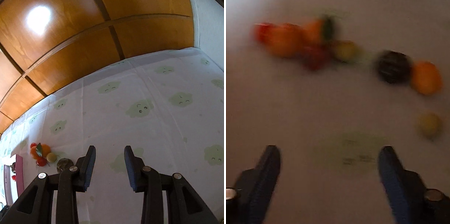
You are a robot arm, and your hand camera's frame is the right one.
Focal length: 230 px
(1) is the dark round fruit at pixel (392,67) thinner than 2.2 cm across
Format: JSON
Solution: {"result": false}
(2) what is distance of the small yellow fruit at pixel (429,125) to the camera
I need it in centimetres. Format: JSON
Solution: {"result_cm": 20.3}
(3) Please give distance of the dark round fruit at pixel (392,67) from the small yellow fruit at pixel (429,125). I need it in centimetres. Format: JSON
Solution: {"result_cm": 7.7}
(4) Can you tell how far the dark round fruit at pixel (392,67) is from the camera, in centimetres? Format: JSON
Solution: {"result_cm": 24.3}
